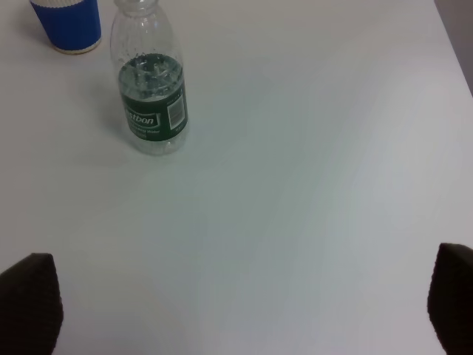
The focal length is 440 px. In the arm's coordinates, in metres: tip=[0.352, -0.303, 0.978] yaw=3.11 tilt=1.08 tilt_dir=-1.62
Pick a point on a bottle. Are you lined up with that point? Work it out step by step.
Bottle: pixel (151, 97)
Going straight down, the gripper lands: below the image
Offset right in the image ~ -0.070 m
Offset up in the image ~ 0.244 m
Image right, in the arm's axes = (cos(yaw), sin(yaw)) = (cos(3.11), sin(3.11)) = (-1.000, 0.032)
Image up, in the arm's axes = (-sin(yaw), cos(yaw)) = (-0.032, -1.000)
Move = offset right * image right + offset up * image up = -0.070 * (-1.000, 0.032) + 0.244 * (-0.032, -1.000) = (0.062, -0.246) m
New position = tip + move = (0.352, -0.303) + (0.062, -0.246) = (0.414, -0.549) m
Length of the move = sqrt(0.062**2 + (-0.246)**2) = 0.254 m
Lined up (within 0.02 m)? 0.254 >= 0.02, so no
